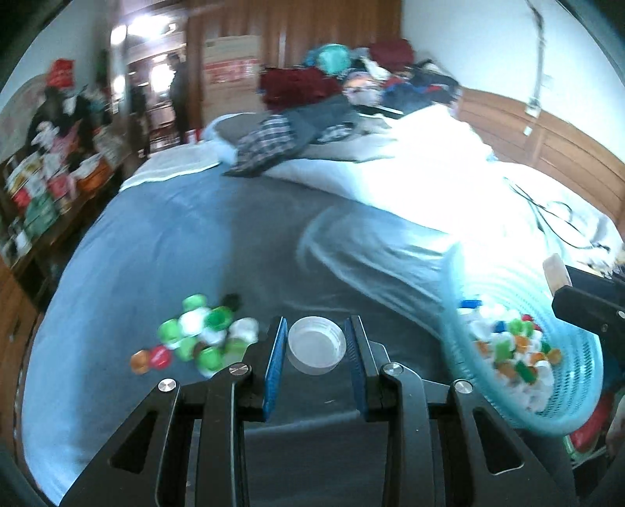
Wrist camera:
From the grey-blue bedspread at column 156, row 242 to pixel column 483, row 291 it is 647 millimetres.
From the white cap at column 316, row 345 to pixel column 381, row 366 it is 46 millimetres.
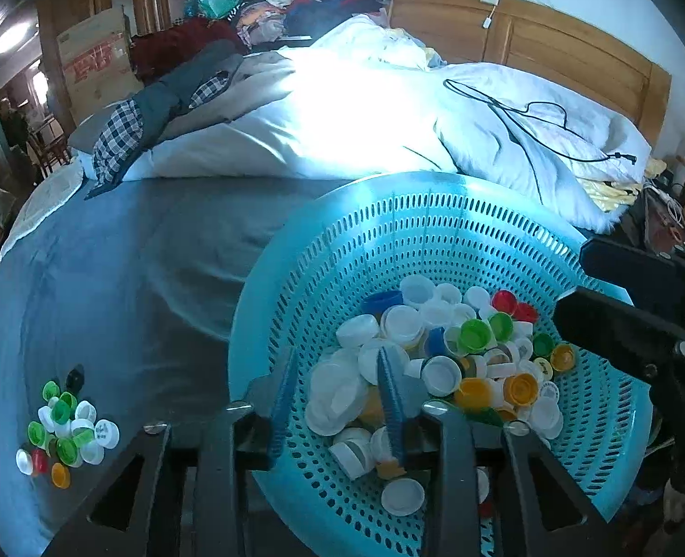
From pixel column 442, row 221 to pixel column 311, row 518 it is 288 millimetres.
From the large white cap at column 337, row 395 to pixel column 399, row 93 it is 581 millimetres.
